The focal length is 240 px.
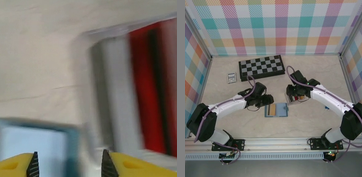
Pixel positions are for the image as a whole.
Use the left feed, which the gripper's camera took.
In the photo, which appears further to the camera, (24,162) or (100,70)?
(100,70)

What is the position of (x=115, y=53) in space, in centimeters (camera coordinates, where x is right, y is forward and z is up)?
(2.4, 22.2, 3.2)

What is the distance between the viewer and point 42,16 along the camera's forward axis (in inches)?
9.06

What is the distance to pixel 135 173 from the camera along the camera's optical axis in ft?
0.246

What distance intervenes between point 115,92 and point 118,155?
138mm

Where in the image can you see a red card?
(149, 93)

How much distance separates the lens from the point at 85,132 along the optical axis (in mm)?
231

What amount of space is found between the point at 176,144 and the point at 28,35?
162mm

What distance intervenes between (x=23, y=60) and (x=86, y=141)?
0.329 ft

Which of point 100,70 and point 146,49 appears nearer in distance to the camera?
point 146,49

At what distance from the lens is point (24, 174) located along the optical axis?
0.238 ft

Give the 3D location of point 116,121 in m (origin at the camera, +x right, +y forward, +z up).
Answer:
(0.025, 0.225, -0.030)

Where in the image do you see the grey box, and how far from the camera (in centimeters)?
(109, 86), 22.4 centimeters

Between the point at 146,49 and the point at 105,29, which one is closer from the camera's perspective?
the point at 146,49

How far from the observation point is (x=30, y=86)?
237 millimetres

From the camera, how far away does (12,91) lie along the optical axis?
9.44 inches

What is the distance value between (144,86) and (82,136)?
84mm

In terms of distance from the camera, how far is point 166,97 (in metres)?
0.163

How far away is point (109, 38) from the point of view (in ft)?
0.727
